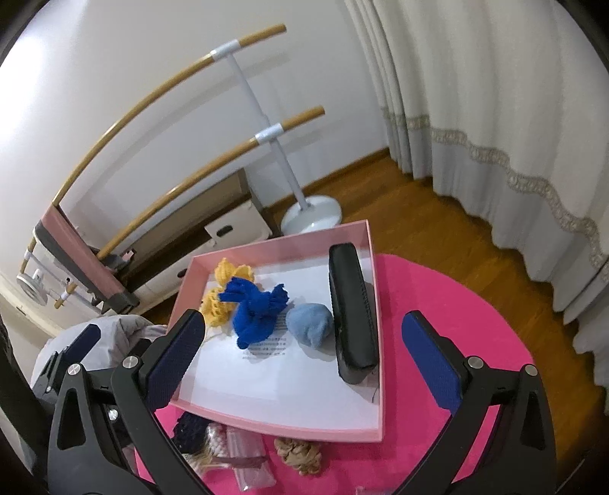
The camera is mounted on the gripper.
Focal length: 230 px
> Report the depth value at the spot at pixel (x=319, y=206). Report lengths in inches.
61.1 in.
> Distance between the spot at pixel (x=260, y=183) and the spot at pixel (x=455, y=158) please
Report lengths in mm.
1269 mm.
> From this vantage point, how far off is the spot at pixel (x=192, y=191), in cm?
144.7 cm.
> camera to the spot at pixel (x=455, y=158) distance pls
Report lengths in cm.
100.0 cm.
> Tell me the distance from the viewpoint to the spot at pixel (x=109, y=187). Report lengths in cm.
115.8 cm.
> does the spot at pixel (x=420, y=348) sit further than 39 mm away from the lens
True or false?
True.
